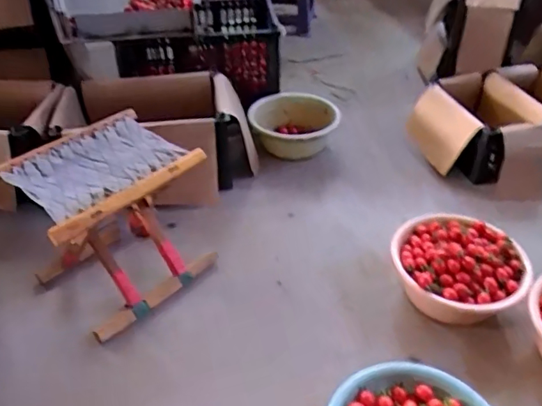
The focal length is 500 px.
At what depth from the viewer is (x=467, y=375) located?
95.8cm

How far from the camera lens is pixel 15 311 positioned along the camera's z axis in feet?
3.41

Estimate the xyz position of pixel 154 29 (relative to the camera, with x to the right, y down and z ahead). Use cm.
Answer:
(-29.8, -44.6, 129.2)

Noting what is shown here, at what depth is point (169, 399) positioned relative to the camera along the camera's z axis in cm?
88.0

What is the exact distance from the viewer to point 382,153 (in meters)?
1.37

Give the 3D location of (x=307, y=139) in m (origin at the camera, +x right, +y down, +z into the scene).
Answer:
(0.099, -0.171, 1.353)

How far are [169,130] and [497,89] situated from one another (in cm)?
92.7

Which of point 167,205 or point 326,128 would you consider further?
point 326,128

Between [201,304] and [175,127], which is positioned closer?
[201,304]

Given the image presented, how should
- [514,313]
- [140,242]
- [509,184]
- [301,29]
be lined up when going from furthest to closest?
[301,29]
[509,184]
[140,242]
[514,313]

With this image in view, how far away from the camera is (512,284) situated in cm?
91.6

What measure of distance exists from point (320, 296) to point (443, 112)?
23.59 inches

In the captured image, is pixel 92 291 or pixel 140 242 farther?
pixel 140 242

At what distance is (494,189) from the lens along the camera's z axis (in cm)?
129.2

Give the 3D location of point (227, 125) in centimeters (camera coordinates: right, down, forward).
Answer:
(-11.9, -21.1, 136.4)

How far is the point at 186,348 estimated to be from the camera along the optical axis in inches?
37.17

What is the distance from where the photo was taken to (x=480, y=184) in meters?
1.30

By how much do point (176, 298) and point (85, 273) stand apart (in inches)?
7.92

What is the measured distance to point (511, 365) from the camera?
938 mm

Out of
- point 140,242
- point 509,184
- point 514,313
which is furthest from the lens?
point 509,184

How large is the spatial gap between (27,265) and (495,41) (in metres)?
1.41

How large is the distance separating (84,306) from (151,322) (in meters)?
0.14

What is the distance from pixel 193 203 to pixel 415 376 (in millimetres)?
677
